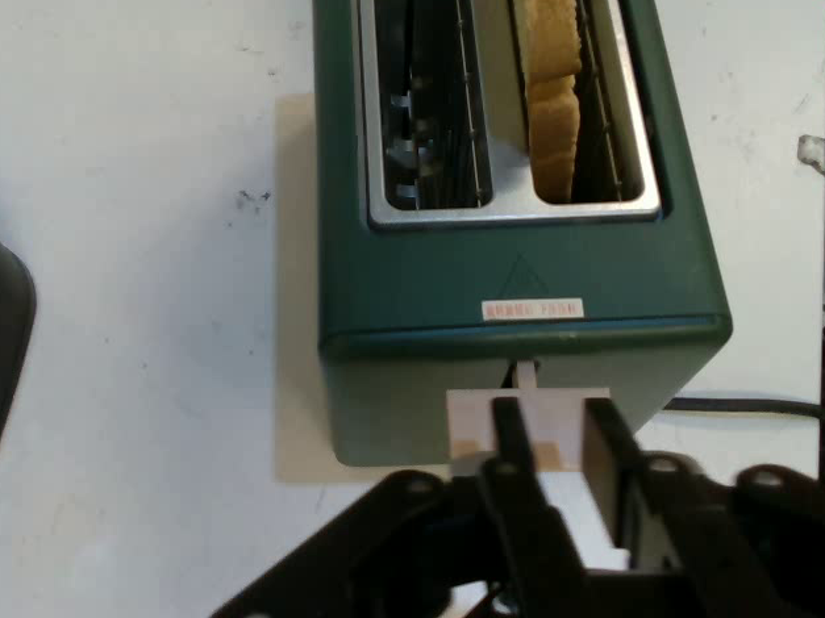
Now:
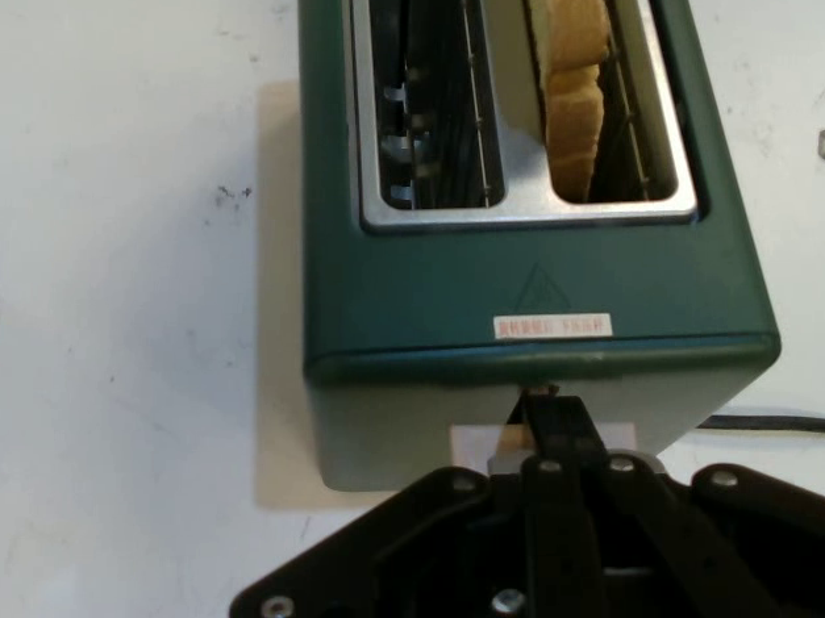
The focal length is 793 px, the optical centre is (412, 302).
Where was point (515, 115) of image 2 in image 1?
[503, 126]
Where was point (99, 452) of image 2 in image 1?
[133, 432]
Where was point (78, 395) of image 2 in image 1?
[113, 380]
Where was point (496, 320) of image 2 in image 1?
[484, 304]
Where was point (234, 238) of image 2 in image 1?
[254, 238]
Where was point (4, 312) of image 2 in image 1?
[44, 306]
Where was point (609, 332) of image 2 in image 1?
[581, 314]
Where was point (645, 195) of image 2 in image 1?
[619, 196]
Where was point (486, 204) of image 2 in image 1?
[478, 204]
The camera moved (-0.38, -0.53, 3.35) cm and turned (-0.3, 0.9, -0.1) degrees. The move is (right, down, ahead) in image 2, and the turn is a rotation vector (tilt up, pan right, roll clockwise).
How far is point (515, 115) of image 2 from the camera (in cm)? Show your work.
In image 1: (503, 126)
Lens distortion: small
With the camera's turn undone = (503, 126) rotated by (0.3, -0.9, 0.1) degrees = (491, 122)
Disparity in x = 491 - 515 = -24 px
Pixels from centre = 491 - 412 = 79 px
Depth = (focal length * move right - pixels from centre * move ahead) / disparity = (793 * (-0.38) - 79 * 3.35) / (-24) = (-301.34 - 264.65) / (-24) = -565.99 / (-24) = 23.6 cm
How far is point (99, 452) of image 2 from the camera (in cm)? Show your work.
In image 1: (133, 432)
Lens distortion: small
With the camera's turn undone = (133, 432) rotated by (0.3, -0.9, 0.1) degrees = (119, 428)
Disparity in y = 428 - 452 = -24 px
Pixels from centre = 428 - 302 = 126 px
Depth = (focal length * move down - pixels from centre * move ahead) / disparity = (793 * (-0.53) - 126 * 3.35) / (-24) = (-420.29 - 422.1) / (-24) = -842.39 / (-24) = 35.1 cm
